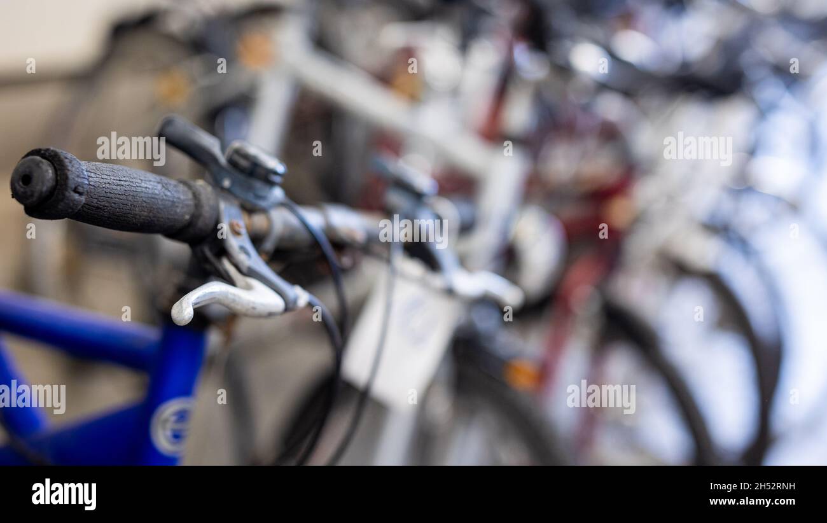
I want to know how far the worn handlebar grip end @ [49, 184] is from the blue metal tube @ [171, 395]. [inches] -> about 10.6 inches
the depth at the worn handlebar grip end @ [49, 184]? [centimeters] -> about 48.5 centimeters
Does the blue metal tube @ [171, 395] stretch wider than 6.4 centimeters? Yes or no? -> no
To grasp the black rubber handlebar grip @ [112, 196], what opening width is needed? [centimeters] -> about 3.2 centimeters
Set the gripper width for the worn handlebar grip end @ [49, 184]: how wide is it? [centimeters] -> about 3.7 centimeters
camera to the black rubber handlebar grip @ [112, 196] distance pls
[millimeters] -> about 509 millimeters
